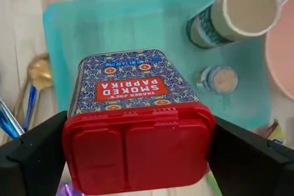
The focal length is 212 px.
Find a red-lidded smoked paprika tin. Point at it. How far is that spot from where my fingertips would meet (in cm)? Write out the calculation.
Where the fingertips would meet: at (136, 121), depth ≈ 10.9 cm
Red-lidded smoked paprika tin: at (135, 106), depth ≈ 8.8 cm
Ahead = object depth - fingertip depth = 8.8 - 10.9 = -2.1 cm
Right of the fingertips ≈ -0.3 cm
Down from the fingertips ≈ -1.0 cm
Total distance = √(ahead² + right² + down²) = √((-2.1)² + (-0.3)² + (-1.0)²) = 2.3 cm
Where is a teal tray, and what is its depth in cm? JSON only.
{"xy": [84, 26], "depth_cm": 31.2}
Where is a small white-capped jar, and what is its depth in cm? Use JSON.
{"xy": [235, 11], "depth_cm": 21.1}
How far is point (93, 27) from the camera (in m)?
0.313
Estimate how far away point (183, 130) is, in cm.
8.3
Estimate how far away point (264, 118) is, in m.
0.259
